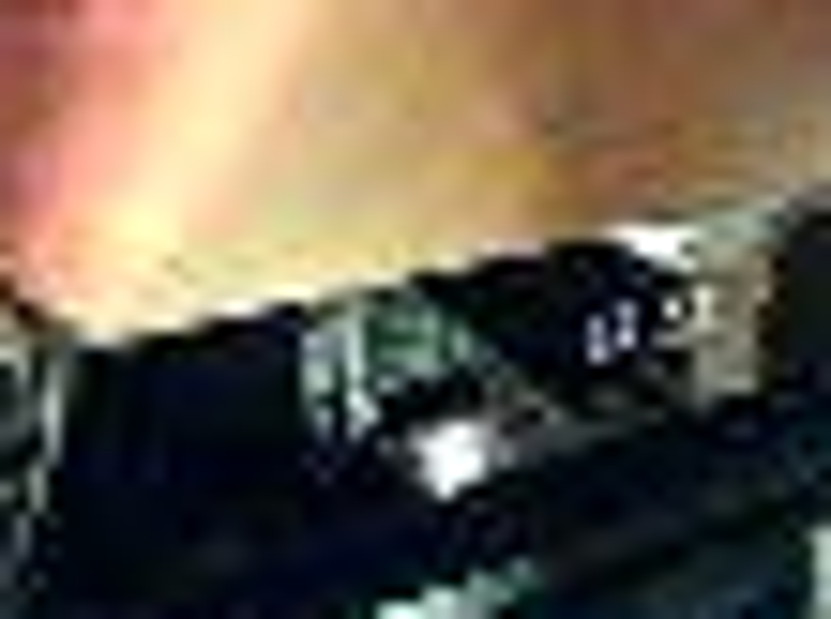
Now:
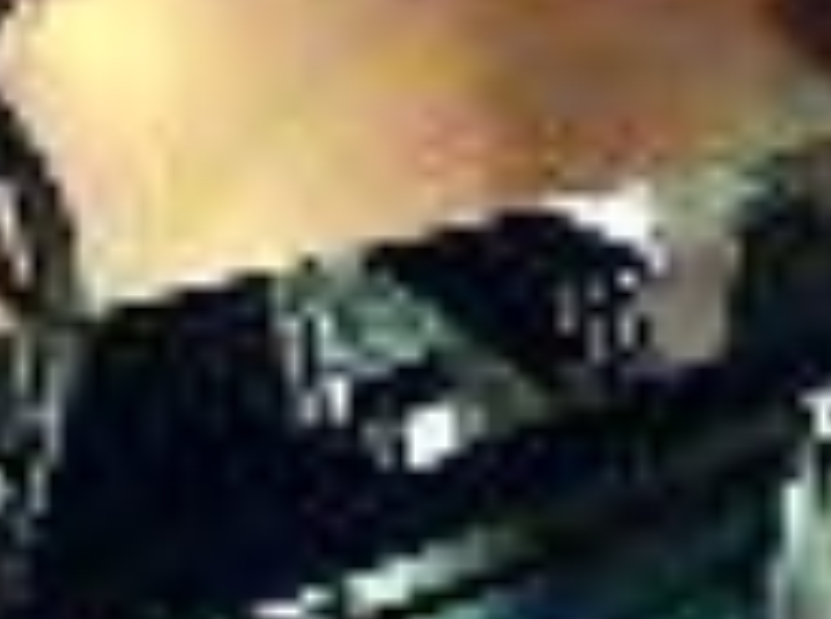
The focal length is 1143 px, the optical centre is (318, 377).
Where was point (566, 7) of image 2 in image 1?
[639, 42]
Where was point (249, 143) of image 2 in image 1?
[290, 171]
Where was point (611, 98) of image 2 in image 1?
[676, 131]
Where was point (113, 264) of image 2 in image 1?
[140, 287]
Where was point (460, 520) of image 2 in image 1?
[486, 553]
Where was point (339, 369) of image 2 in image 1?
[363, 387]
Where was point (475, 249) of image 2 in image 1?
[511, 278]
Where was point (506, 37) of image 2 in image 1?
[571, 70]
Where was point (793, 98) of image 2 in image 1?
out of view
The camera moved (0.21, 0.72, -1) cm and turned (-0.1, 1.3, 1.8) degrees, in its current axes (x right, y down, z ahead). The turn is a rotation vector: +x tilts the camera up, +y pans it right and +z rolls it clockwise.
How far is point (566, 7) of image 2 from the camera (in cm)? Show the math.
In image 1: (639, 42)
Lens distortion: too large to triangulate
Depth ~ 22.8 cm
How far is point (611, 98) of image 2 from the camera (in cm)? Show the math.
In image 1: (676, 131)
Lens distortion: too large to triangulate
Depth ~ 24.2 cm
